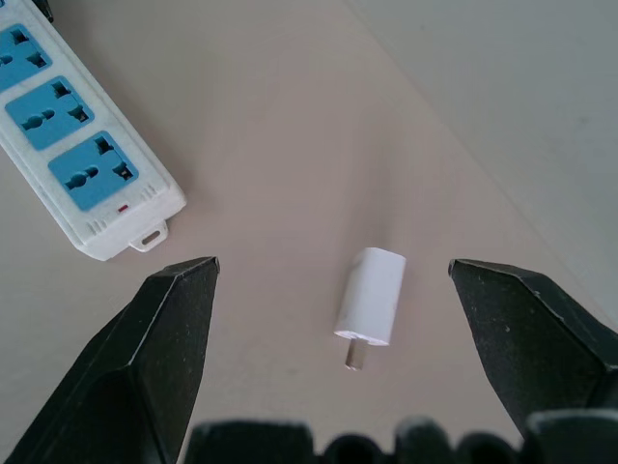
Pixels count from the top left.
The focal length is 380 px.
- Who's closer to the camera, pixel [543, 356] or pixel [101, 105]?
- Pixel [543, 356] and pixel [101, 105] differ in depth, and the closer of them is pixel [543, 356].
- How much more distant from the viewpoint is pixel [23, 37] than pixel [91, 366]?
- Along the optical axis, pixel [23, 37] is offset behind pixel [91, 366] by 153mm.
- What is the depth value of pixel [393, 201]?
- Relative to the camera, pixel [393, 201] sits at a depth of 249mm.
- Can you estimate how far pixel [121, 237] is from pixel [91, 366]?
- A straight line from pixel [91, 366] to pixel [121, 237] would be 151mm long.
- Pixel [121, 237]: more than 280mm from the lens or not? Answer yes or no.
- no
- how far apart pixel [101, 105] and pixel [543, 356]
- From pixel [101, 105] to pixel [543, 356] it is 222mm.
